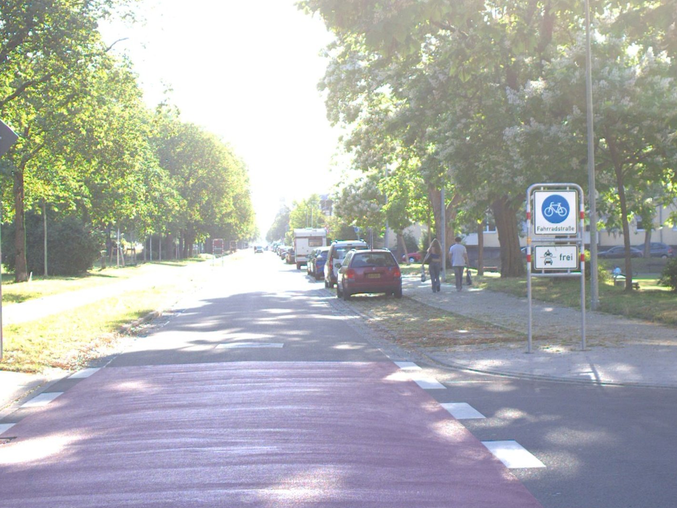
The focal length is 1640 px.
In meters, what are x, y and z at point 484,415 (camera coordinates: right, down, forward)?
(1.25, 1.38, 14.06)

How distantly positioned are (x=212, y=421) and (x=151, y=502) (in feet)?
15.0

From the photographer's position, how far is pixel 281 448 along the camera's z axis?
12.1m

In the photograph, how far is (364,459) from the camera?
11.2 metres

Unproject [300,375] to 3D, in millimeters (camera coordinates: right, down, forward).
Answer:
(-439, 1393, 18914)

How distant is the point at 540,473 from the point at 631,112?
27.7 meters

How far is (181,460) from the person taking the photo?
37.9ft

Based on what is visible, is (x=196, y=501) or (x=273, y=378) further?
(x=273, y=378)

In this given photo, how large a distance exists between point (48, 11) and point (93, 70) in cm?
157

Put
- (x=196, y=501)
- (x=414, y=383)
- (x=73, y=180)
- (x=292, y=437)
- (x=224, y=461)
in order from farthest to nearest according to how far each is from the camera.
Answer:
(x=73, y=180) > (x=414, y=383) > (x=292, y=437) > (x=224, y=461) > (x=196, y=501)

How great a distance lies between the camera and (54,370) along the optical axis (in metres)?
20.4

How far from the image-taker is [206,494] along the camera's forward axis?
9.82 meters

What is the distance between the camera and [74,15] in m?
34.0

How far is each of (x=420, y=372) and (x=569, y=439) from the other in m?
7.48

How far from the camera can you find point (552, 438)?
12.2 metres

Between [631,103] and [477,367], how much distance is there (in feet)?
70.3

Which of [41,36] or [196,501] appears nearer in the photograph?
[196,501]

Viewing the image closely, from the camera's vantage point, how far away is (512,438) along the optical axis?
12310 millimetres

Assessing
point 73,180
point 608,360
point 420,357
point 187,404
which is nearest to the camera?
point 187,404

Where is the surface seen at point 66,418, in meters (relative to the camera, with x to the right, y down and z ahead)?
(-2.52, 1.51, 15.11)

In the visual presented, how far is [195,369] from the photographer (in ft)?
66.6

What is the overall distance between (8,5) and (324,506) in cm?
2673
